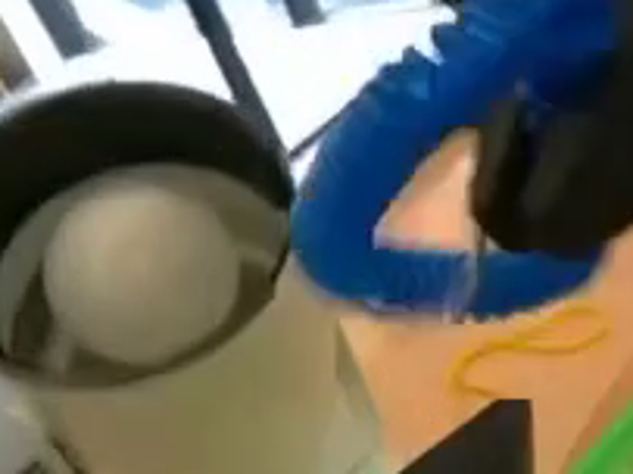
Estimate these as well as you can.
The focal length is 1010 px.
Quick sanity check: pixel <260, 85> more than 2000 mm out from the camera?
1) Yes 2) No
1)
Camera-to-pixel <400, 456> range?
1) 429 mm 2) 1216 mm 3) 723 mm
1)
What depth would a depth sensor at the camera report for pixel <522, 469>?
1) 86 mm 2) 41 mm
1)
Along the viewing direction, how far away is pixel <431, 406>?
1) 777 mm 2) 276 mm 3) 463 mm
3)
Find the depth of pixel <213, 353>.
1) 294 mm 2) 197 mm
1)
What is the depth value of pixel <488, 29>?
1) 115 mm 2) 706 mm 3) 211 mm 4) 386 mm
1)
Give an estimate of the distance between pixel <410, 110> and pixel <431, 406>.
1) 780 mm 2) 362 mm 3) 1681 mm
2)
